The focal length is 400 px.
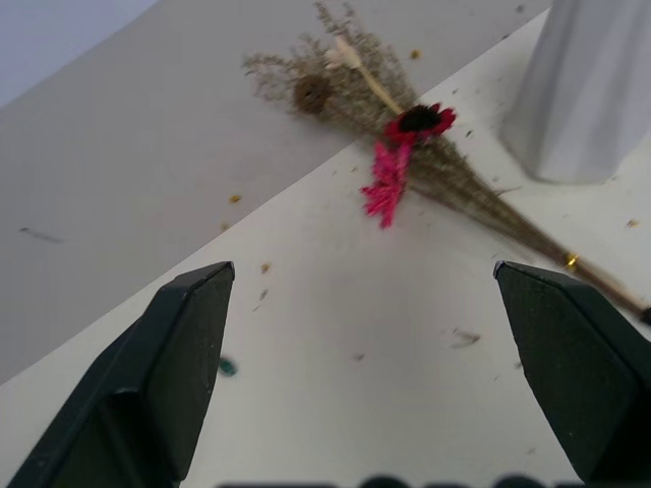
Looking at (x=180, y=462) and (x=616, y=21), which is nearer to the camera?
(x=180, y=462)

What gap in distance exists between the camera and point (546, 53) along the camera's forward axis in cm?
22.6

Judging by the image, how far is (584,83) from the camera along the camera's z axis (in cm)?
20.5

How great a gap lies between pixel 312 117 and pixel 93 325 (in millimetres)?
262

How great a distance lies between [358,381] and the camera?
250mm

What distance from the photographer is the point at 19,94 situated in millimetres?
502

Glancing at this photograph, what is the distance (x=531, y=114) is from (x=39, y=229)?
18.13 inches

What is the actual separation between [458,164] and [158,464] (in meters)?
0.267

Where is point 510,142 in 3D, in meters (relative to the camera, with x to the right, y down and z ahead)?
(0.134, -0.075, 0.289)

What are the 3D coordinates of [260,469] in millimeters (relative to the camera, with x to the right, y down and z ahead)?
(-39, 137, 245)

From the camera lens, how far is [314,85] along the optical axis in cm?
33.2

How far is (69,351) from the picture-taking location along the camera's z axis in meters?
0.333

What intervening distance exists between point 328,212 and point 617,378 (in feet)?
0.850

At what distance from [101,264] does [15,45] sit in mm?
304

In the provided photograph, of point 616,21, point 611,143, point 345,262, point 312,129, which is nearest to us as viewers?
point 616,21

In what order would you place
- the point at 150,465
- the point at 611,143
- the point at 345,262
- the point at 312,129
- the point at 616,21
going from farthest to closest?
the point at 312,129 → the point at 345,262 → the point at 611,143 → the point at 616,21 → the point at 150,465

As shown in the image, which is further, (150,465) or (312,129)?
(312,129)

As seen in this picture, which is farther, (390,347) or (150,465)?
(390,347)

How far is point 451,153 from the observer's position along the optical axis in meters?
0.293

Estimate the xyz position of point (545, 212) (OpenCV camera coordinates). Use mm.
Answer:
(145, -22, 262)

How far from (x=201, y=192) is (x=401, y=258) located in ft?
0.636

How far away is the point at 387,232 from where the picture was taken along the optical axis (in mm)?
290

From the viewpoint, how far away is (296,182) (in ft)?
1.098
